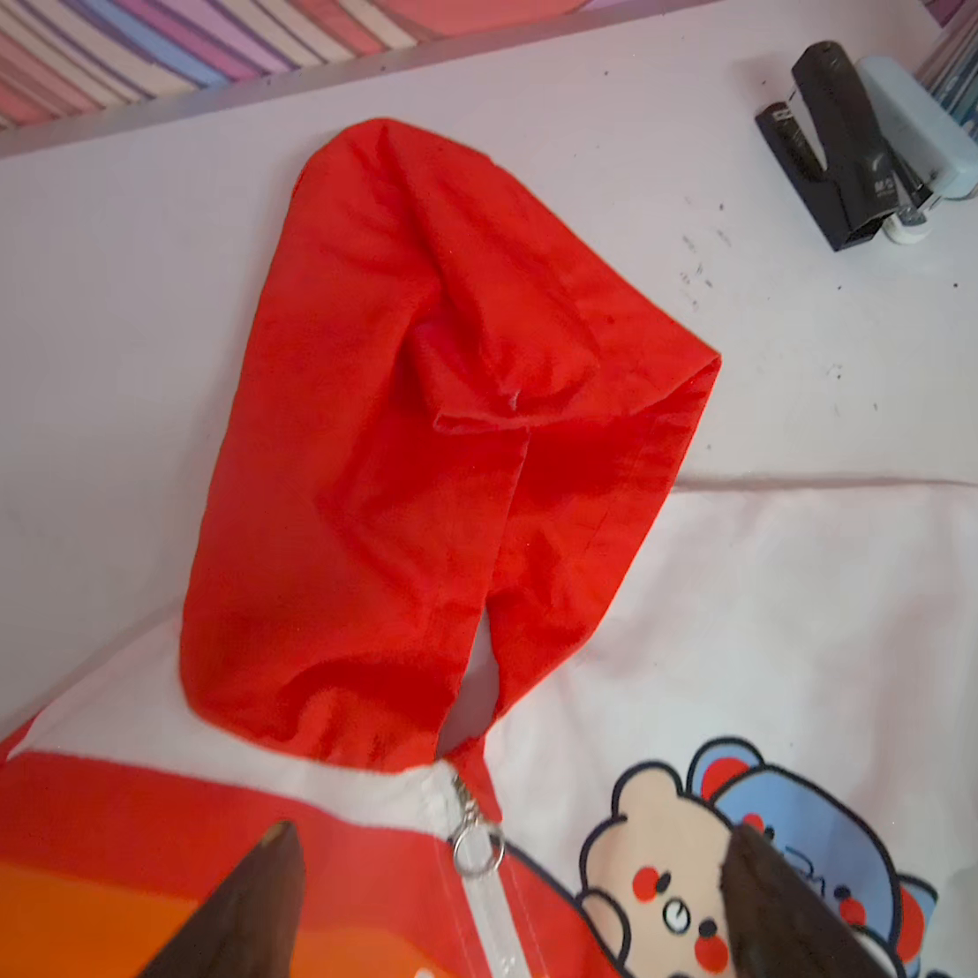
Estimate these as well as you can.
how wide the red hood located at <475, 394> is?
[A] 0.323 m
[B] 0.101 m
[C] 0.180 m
[C] 0.180 m
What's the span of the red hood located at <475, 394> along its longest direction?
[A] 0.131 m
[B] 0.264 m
[B] 0.264 m
